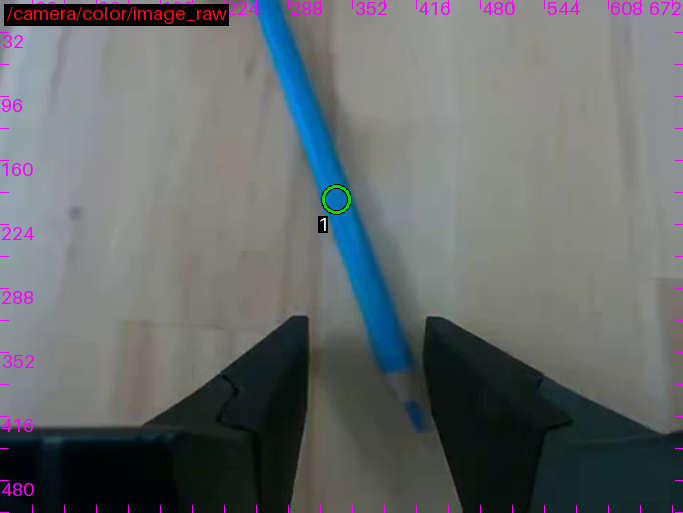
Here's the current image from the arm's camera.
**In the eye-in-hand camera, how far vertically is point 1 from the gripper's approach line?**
0.030 m up

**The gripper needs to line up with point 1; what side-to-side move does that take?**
0.009 m to the left

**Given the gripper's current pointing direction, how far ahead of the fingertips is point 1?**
0.018 m

